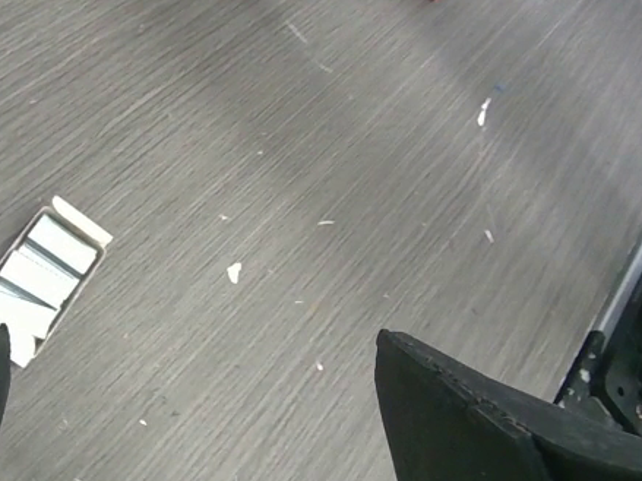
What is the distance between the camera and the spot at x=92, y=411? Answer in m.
about 0.239 m

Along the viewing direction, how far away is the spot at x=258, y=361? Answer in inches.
about 11.5 in

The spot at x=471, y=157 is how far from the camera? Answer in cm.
about 42.8 cm

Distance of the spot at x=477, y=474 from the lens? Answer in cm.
about 9.9 cm

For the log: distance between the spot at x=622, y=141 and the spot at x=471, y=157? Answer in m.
about 0.180 m

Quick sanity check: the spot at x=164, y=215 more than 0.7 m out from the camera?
no

